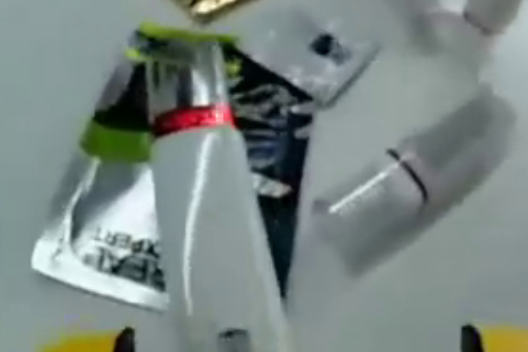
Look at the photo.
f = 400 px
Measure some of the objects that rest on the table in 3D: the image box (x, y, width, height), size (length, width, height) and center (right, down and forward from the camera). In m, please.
- clear plastic bottle: [314, 87, 201, 186], [0.113, 0.036, 0.029], [0.077, 0.001, 0.177] m

